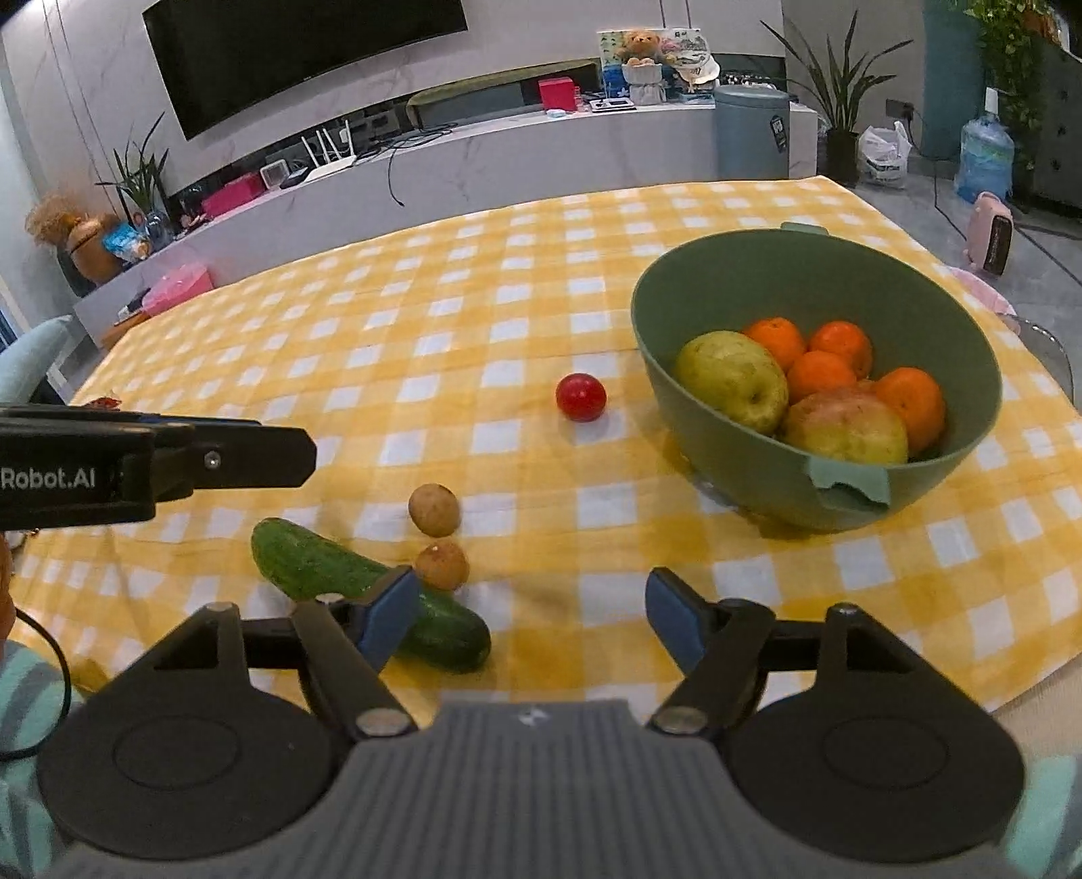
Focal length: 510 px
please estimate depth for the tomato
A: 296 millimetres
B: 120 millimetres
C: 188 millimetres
A: 296 millimetres

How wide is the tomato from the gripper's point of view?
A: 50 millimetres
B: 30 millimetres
B: 30 millimetres

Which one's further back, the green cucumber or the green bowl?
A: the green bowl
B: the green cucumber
A: the green bowl

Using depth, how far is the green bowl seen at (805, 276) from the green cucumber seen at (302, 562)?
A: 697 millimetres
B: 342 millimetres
B: 342 millimetres

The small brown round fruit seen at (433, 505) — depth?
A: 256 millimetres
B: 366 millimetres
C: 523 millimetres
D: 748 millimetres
A: 256 millimetres

